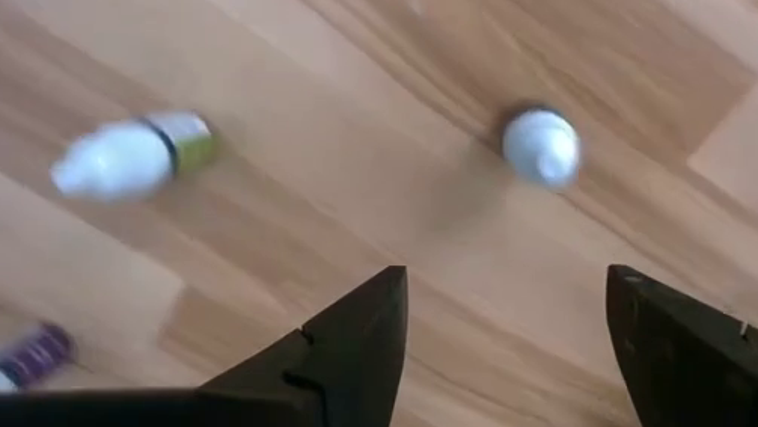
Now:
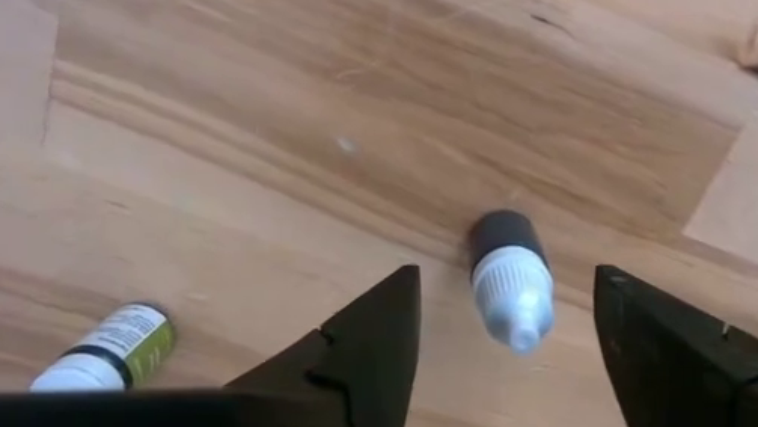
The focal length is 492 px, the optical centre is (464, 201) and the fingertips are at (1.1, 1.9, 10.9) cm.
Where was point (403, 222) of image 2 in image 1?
[444, 90]
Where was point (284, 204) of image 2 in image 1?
[344, 47]
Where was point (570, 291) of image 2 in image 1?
[577, 193]
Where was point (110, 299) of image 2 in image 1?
[163, 100]
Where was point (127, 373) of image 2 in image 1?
[174, 155]
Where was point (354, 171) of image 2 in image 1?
[415, 30]
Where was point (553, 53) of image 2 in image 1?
out of view
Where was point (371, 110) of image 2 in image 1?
out of view
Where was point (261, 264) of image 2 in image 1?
[309, 100]
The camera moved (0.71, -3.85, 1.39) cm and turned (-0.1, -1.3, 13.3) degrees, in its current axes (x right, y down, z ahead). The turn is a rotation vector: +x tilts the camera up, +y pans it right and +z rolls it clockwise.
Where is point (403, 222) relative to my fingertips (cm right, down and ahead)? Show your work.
In image 1: (444, 90)
Lens distortion: small
Corrected for the turn = (444, 90) rotated by (0.1, 1.3, -13.3) degrees = (430, 96)
Disparity in y = 96 - 222 = -126 px
Pixels from centre = 96 - 201 = -105 px
Depth = (focal length * move down - pixels from centre * move ahead) / disparity = (492 * (-3.85) - (-105) * 1.39) / (-126) = (-1894.2 - (-145.95)) / (-126) = -1748.25 / (-126) = 13.9 cm
Right of the camera = (x - centre x) * depth / focal length = (403 - 464) * 13.9 / 492 = -1.7 cm
Down from the camera = (y - centre y) * depth / focal length = (222 - 201) * 13.9 / 492 = 0.6 cm
Offset = (right, down, depth) - fingertips = (-1.7, 0.6, 13.9) - (1.1, 1.9, 10.9) = (-2.8, -1.3, 3.0) cm
Between the fingers? no
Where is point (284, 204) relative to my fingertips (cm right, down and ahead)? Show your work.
In image 1: (344, 47)
Lens distortion: small
Corrected for the turn = (344, 47) rotated by (0.1, 1.3, -13.3) degrees = (324, 77)
Disparity in y = 77 - 204 = -127 px
Pixels from centre = 77 - 201 = -124 px
Depth = (focal length * move down - pixels from centre * move ahead) / disparity = (492 * (-3.85) - (-124) * 1.39) / (-127) = (-1894.2 - (-172.36)) / (-127) = -1721.84 / (-127) = 13.6 cm
Right of the camera = (x - centre x) * depth / focal length = (284 - 464) * 13.6 / 492 = -5.0 cm
Down from the camera = (y - centre y) * depth / focal length = (204 - 201) * 13.6 / 492 = 0.1 cm
Offset = (right, down, depth) - fingertips = (-5.0, 0.1, 13.6) - (1.1, 1.9, 10.9) = (-6.1, -1.8, 2.7) cm
Between the fingers? no
